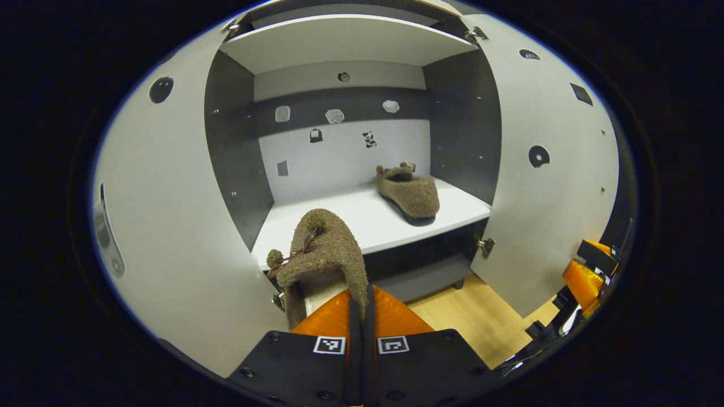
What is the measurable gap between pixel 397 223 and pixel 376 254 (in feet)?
0.73

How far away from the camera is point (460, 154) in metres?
0.42

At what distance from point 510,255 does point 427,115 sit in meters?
0.52

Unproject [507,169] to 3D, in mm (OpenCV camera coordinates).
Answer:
(295, -85, 269)

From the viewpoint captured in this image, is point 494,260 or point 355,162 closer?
point 494,260

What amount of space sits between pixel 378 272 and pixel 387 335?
413mm

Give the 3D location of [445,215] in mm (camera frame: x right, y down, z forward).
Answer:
(181, 21, 358)

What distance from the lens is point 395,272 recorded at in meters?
0.46

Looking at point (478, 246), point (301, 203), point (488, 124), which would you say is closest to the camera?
point (488, 124)

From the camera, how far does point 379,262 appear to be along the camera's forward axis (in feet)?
1.64

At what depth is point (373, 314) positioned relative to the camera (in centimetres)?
9.3

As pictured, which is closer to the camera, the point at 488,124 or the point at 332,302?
the point at 332,302

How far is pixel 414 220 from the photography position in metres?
0.32

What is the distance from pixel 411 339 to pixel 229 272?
0.21 metres

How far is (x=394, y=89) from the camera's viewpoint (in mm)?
434

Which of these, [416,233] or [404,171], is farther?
[404,171]

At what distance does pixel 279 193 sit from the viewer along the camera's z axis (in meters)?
0.49

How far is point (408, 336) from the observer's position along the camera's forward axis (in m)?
0.06

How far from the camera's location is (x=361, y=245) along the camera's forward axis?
29.2cm

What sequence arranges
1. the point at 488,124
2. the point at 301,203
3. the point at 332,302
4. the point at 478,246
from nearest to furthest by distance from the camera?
the point at 332,302, the point at 488,124, the point at 478,246, the point at 301,203

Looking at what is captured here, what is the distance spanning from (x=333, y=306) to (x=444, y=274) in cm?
42.4

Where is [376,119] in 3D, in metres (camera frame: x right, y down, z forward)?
(0.046, -0.287, 0.470)

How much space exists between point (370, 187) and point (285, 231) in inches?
11.38
